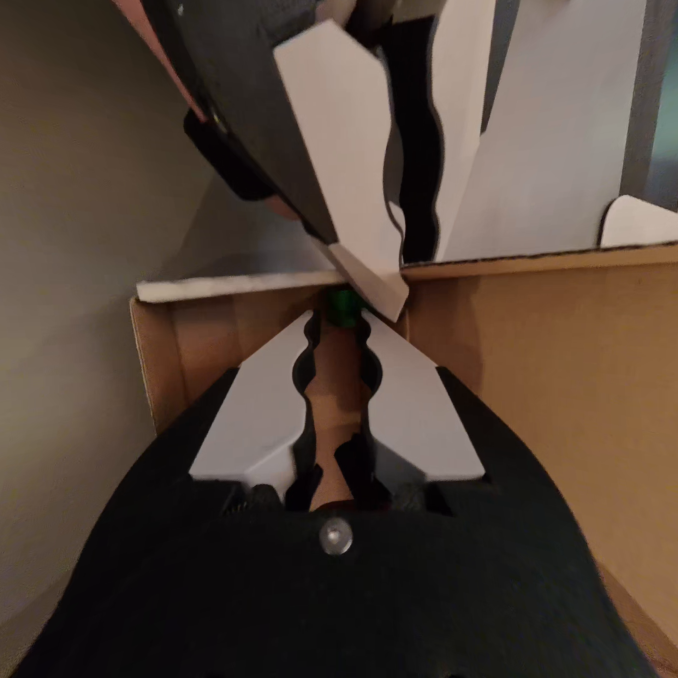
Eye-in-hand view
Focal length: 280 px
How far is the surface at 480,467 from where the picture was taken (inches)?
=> 2.6 inches, roughly.
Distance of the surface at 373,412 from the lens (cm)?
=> Somewhere near 7.8 centimeters.
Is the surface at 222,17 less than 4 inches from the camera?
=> yes
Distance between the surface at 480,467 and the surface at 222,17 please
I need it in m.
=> Straight line: 0.097 meters.
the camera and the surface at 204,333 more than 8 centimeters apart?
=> yes
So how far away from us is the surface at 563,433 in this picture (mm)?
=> 106 millimeters from the camera.
